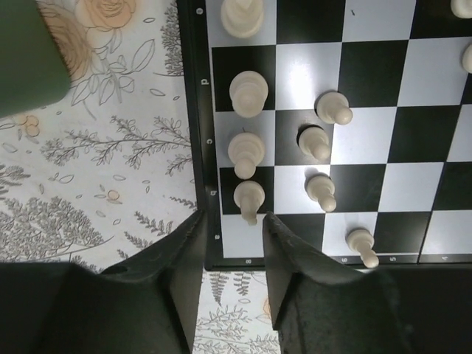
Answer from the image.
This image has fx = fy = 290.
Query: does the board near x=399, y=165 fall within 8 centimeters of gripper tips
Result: No.
